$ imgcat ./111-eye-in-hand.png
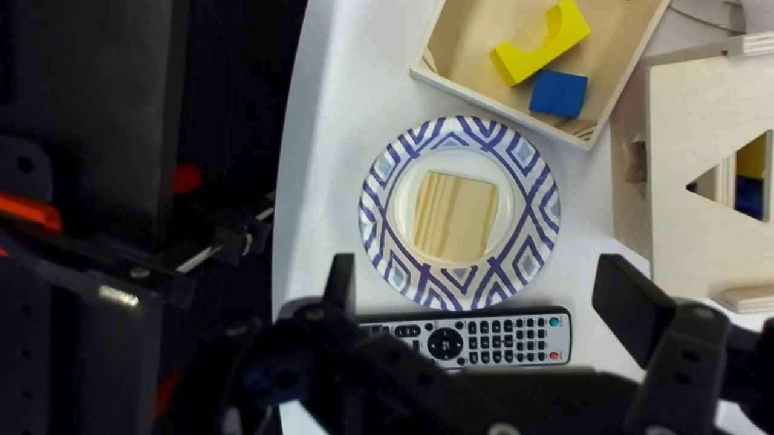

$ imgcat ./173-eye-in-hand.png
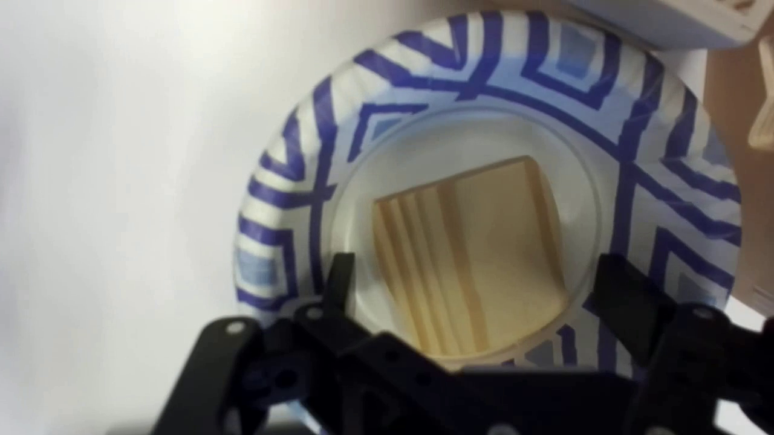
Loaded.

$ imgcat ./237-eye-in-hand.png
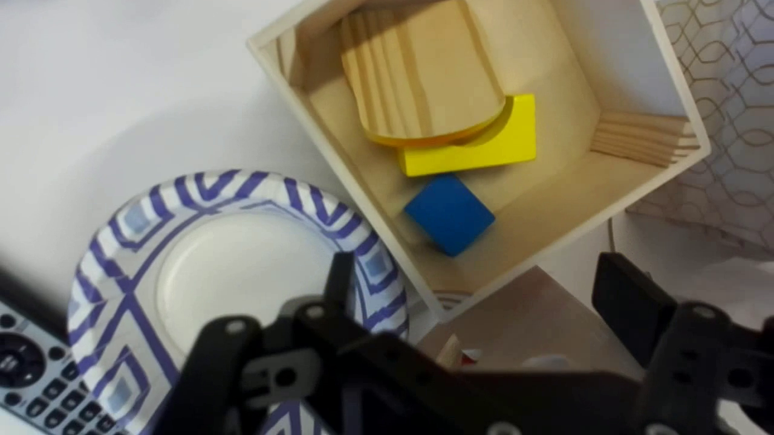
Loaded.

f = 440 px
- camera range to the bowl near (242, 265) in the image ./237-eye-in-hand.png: 22.1 cm
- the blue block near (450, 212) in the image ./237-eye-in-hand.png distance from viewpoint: 20.6 cm
